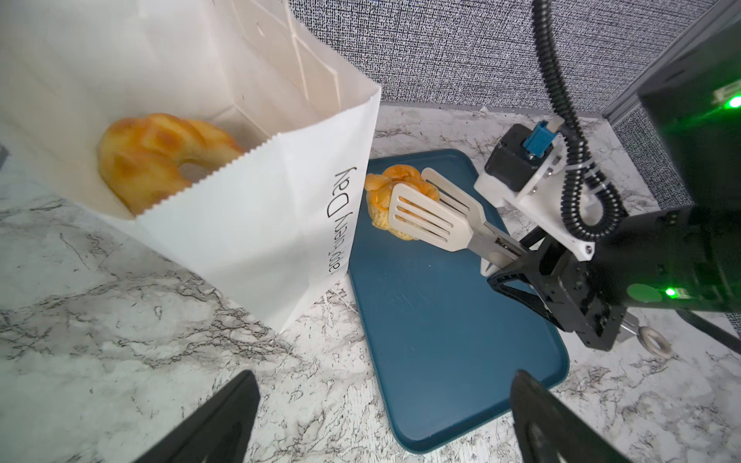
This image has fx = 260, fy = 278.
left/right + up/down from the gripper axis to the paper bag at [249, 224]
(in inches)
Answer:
2.4 inches left, then 1.5 inches up
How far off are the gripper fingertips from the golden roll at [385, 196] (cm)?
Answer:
20.3 centimeters
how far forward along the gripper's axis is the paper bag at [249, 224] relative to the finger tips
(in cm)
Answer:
4.9 centimeters
